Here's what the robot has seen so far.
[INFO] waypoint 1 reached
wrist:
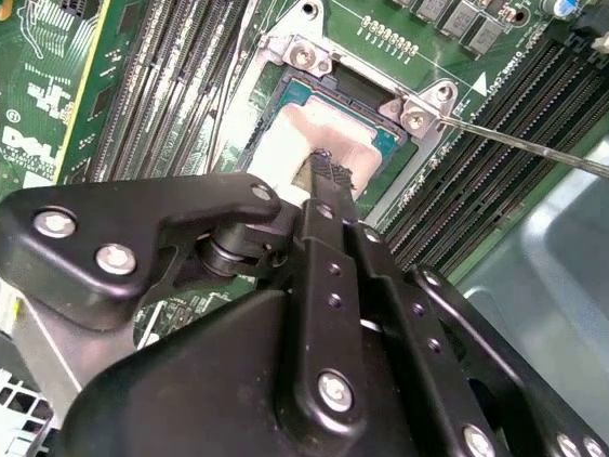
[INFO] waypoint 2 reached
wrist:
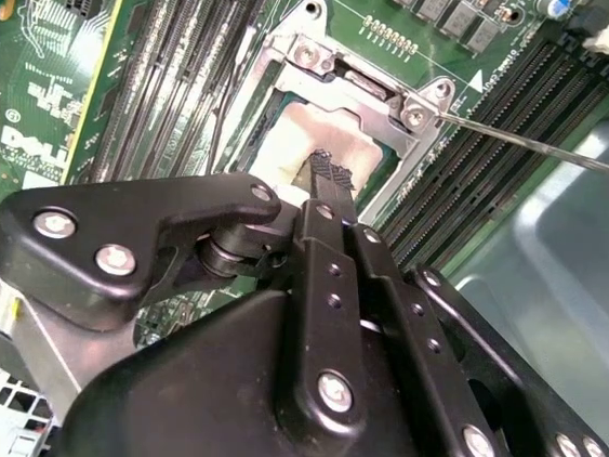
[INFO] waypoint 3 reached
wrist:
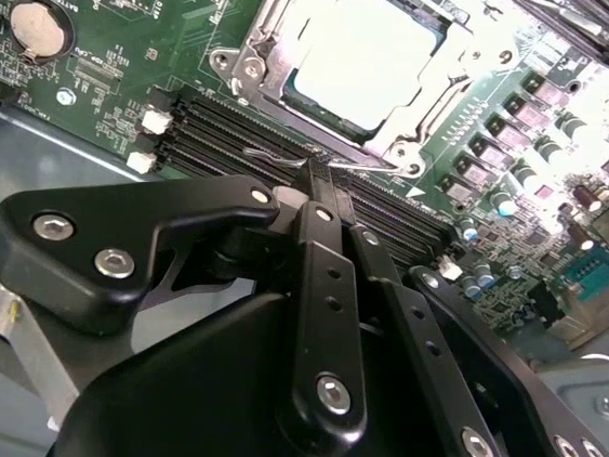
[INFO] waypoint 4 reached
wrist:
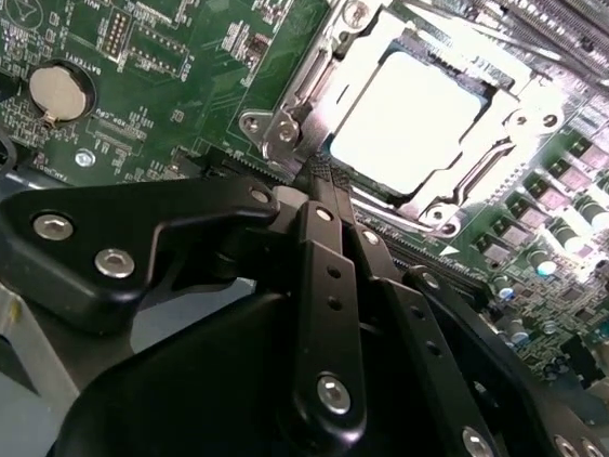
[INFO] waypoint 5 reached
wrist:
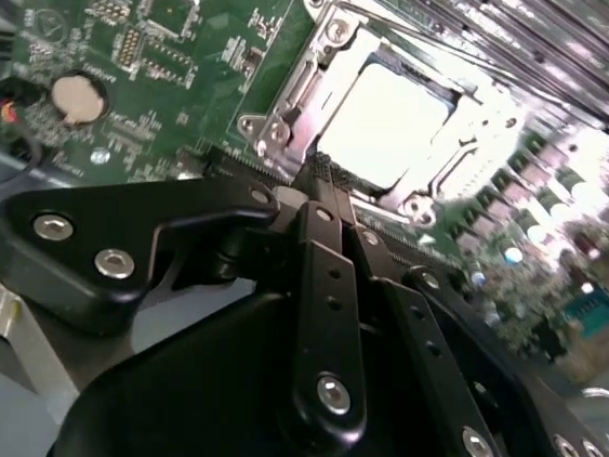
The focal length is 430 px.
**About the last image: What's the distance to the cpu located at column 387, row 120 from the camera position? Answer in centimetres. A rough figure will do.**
About 17 cm

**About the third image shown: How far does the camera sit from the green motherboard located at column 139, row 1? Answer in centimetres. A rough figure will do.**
About 15 cm

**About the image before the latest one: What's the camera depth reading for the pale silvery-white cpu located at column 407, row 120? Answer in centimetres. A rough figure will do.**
About 15 cm

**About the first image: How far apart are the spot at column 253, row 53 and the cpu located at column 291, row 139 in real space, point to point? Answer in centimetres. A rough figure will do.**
About 3 cm

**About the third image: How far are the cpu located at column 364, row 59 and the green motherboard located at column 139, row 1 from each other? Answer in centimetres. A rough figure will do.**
About 9 cm

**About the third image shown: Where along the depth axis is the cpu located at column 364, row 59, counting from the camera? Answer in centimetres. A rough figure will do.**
About 16 cm

